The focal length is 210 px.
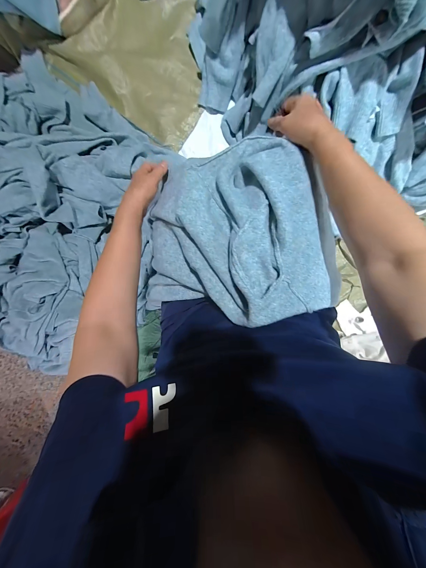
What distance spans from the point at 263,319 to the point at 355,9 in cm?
63.7

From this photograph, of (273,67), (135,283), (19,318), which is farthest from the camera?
(19,318)

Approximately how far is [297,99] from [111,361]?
49.9 centimetres

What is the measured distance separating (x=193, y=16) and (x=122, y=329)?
40.83 inches

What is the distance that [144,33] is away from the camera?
0.740 meters

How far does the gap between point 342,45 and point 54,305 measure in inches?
41.34

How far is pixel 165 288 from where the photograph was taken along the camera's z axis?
433 millimetres

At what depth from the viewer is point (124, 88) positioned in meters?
0.761

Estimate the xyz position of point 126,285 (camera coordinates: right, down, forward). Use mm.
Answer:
(-145, 3, 347)

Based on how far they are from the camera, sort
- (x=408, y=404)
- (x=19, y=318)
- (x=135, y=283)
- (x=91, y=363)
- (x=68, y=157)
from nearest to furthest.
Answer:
(x=408, y=404)
(x=91, y=363)
(x=135, y=283)
(x=68, y=157)
(x=19, y=318)

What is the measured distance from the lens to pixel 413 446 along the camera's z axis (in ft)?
0.489

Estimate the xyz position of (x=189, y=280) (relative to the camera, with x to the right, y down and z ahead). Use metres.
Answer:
(-0.042, -0.007, 0.375)

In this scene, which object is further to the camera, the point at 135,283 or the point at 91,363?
the point at 135,283

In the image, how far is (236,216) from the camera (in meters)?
0.335

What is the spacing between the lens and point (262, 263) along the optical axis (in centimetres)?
31.3

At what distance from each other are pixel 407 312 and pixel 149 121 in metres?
0.952

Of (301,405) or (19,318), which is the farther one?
(19,318)

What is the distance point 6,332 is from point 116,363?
33.42 inches

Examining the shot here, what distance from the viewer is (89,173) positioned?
654 mm

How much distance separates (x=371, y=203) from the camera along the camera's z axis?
0.274m

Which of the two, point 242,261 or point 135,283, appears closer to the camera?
point 242,261

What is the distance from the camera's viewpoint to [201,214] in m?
0.341

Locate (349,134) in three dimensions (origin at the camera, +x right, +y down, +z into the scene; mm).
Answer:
(335, -366, 510)
